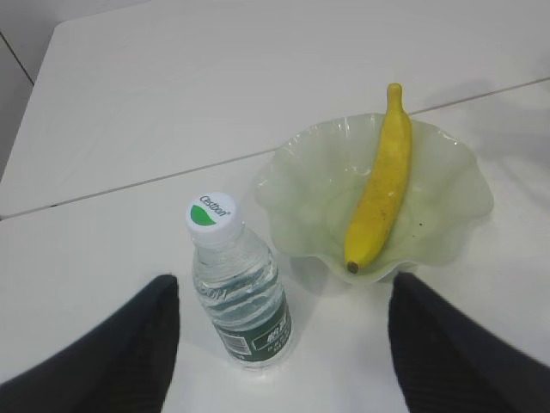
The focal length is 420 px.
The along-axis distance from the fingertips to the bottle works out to 0.13 m.
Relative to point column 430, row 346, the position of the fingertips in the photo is higher.
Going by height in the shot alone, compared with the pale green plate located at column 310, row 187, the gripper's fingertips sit lower.
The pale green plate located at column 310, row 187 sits 0.48 m from the camera.
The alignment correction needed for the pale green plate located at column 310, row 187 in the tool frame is 0.03 m to the right and 0.09 m down.
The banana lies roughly 0.31 m from the fingertips.
